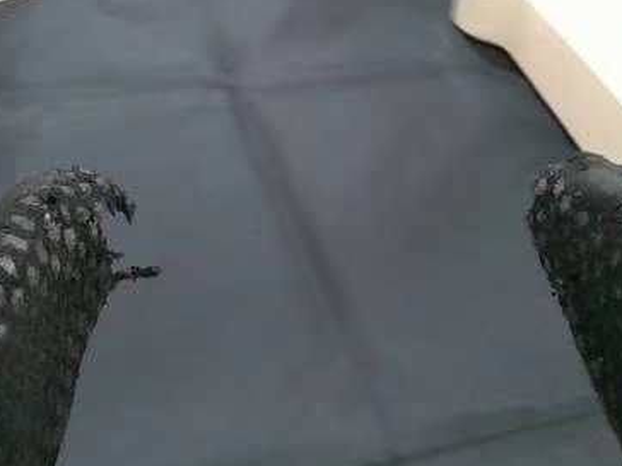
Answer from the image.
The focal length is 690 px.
Between pixel (373, 456) and pixel (7, 453), what's closest to the camera?
Answer: Pixel (7, 453).
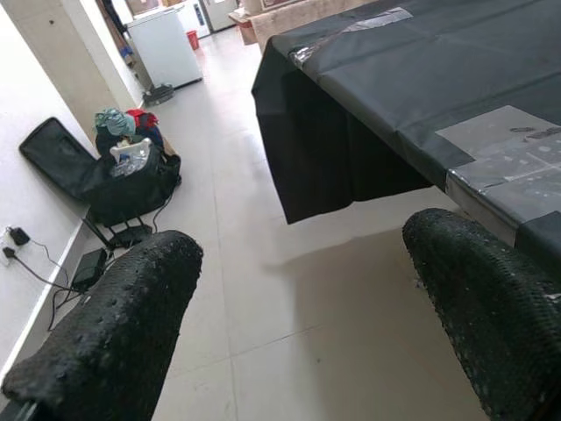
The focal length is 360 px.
Between pixel (422, 272) and pixel (146, 293), what's closest to the camera?
Answer: Pixel (146, 293).
